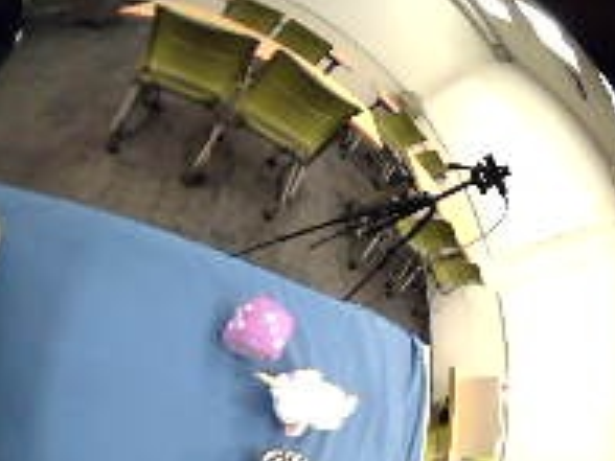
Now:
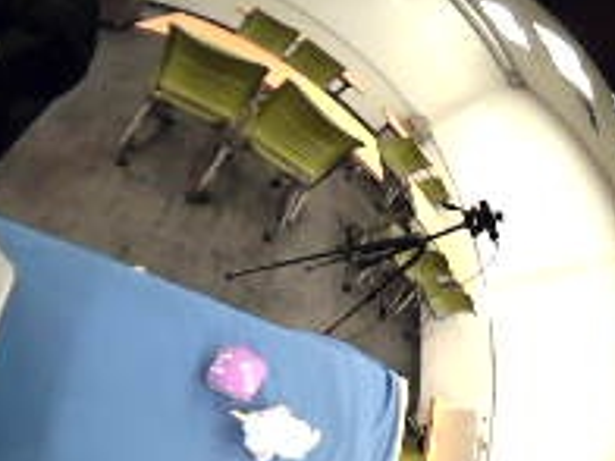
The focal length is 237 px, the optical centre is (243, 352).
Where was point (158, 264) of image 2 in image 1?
hidden
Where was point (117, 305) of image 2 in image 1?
[115, 259]
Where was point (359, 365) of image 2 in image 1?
[383, 328]
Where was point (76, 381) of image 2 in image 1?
[69, 346]
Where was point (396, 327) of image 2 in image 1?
[403, 303]
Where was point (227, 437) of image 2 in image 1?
[252, 405]
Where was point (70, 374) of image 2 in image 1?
[61, 339]
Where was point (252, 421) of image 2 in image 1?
[282, 385]
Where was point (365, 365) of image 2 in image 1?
[389, 329]
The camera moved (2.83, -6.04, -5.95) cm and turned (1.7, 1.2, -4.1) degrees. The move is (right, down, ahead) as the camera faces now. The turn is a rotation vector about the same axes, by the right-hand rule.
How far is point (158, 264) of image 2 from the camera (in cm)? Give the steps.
Match in image 1: hidden, so can't triangulate
Depth ≈ 110.8 cm
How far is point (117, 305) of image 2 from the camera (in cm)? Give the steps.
Match in image 1: (115, 259)
Lens distortion: too large to triangulate
Depth ≈ 35.6 cm
